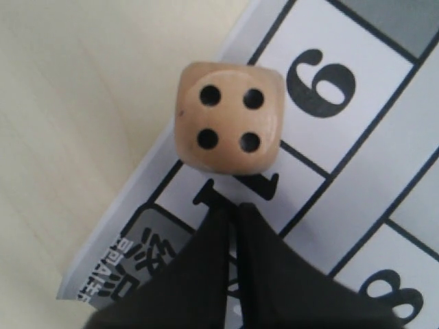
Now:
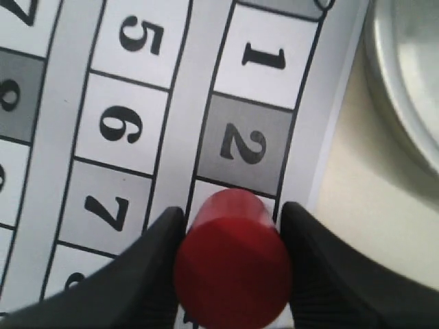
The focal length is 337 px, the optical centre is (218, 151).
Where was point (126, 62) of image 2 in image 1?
out of view
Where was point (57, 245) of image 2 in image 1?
[379, 223]
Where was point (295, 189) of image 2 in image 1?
out of view
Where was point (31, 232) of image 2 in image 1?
[351, 191]
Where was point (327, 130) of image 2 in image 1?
out of view
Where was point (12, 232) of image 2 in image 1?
[322, 180]
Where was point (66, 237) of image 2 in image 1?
[397, 217]
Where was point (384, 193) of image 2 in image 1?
out of view
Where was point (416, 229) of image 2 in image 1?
out of view
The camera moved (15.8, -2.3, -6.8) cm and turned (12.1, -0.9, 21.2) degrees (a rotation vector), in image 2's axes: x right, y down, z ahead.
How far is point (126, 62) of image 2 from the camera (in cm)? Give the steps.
In image 1: out of view, so can't triangulate
Depth ≈ 18.2 cm
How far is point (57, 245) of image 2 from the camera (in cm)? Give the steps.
In image 1: (379, 223)
Lens distortion: small
Corrected for the turn = (379, 223) rotated by (-12.1, 0.9, -21.2) degrees = (423, 231)
Shift in x = 423 − 57 = 366 px
Pixels from centre = 423 − 218 = 205 px
Depth = (focal length × move right − pixels from centre × move ahead) ÷ shift = (337 × 15.8 − 205 × (-6.8)) ÷ 366 = (5324.6 − (-1394)) ÷ 366 = 6718.6 ÷ 366 = 18.4 cm
